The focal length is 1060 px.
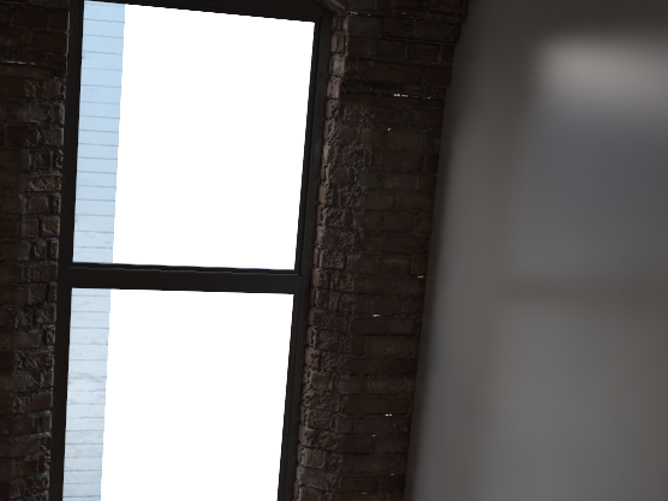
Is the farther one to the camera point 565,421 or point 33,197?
point 33,197

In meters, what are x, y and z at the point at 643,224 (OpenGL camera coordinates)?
(0.75, 0.06, -2.59)

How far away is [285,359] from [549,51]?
1605 millimetres

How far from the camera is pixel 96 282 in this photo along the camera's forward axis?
3.81 metres

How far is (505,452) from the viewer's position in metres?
3.27

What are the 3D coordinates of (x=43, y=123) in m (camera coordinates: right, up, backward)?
(-0.97, 0.43, -3.55)

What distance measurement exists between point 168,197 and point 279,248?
46 cm

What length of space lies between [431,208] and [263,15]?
93 centimetres

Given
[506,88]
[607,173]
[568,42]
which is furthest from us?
[506,88]

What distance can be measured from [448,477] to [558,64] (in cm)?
149

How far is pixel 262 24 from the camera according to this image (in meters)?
3.84

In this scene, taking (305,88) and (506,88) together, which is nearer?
(506,88)

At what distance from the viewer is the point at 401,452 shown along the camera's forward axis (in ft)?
13.4

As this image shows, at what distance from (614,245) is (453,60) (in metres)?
1.31

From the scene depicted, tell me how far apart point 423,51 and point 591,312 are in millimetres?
1342

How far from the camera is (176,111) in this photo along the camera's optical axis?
381 cm

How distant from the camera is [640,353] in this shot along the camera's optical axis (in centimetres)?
258

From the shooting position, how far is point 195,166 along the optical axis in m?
3.86

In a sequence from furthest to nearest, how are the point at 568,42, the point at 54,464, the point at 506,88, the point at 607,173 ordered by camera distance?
1. the point at 54,464
2. the point at 506,88
3. the point at 568,42
4. the point at 607,173

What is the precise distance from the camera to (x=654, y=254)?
100 inches

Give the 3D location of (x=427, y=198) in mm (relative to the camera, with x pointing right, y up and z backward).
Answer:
(341, 189, -3917)

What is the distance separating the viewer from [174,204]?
3869 millimetres

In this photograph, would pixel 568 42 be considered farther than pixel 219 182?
No
